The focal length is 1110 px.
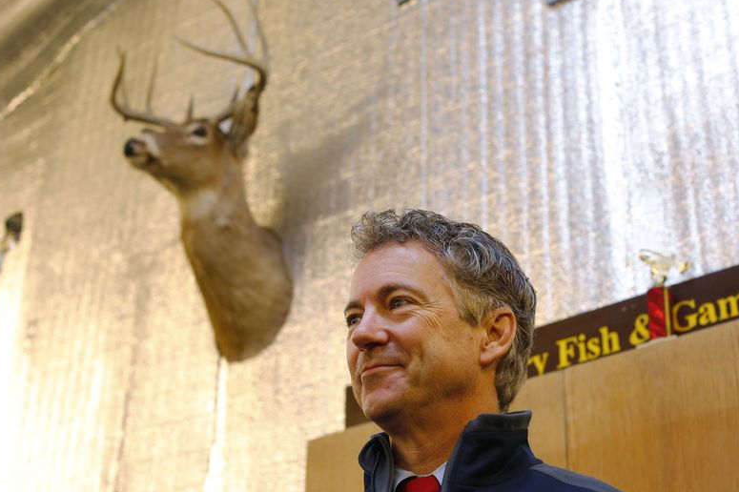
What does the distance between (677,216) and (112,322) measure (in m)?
2.88

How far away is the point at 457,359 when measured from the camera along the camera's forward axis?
1.45 metres

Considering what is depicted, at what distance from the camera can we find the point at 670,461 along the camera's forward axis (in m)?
2.51

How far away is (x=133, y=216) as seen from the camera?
5469 mm

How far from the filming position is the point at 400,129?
449 cm

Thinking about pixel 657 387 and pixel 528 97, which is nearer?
pixel 657 387

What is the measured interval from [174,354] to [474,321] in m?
3.58

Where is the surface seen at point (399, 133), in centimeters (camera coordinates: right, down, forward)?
(12, -46, 449)

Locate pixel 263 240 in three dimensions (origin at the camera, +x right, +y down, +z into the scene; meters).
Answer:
(-0.44, -0.02, 4.63)

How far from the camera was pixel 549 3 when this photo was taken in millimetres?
4128

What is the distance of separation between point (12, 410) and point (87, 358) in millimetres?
636

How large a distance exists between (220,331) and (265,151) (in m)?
0.91

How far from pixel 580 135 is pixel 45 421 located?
303 centimetres

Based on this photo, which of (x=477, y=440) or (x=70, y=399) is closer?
(x=477, y=440)

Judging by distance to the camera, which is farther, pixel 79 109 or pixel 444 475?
pixel 79 109

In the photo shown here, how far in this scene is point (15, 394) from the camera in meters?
5.64

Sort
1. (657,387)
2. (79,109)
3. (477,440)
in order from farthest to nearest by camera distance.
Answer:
(79,109)
(657,387)
(477,440)

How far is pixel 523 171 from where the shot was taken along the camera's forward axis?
3.97 m

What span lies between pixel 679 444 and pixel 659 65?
63.4 inches

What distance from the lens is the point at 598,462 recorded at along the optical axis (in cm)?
266

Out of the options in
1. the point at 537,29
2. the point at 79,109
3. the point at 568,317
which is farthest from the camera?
the point at 79,109

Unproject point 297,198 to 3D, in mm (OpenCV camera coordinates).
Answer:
(-313, -204, 4790)

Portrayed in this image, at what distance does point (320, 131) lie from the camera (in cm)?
484
